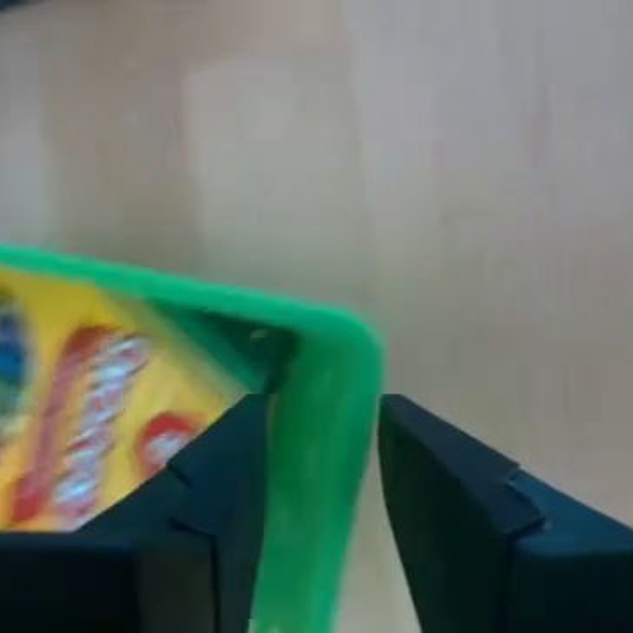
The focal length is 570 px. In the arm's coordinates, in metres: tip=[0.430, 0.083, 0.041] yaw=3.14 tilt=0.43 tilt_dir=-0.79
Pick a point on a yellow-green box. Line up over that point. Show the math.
Yellow-green box: pixel (36, 422)
Spot straight below the gripper: (340, 403)
Offset right in the image ≈ -0.077 m
Offset up in the image ≈ -0.008 m
Image right, in the arm's axes = (cos(yaw), sin(yaw)) = (cos(3.14), sin(3.14)) = (-1.000, 0.002)
Image up, in the arm's axes = (-sin(yaw), cos(yaw)) = (-0.002, -1.000)
Move = offset right * image right + offset up * image up = -0.077 * (-1.000, 0.002) + (-0.008) * (-0.002, -1.000) = (0.077, 0.008) m
New position = tip + move = (0.430, 0.083) + (0.077, 0.008) = (0.507, 0.091) m
Distance to move = sqrt(0.077^2 + 0.008^2) = 0.077 m
Already lined up (within 0.02 m)? 0.077 >= 0.02, so no
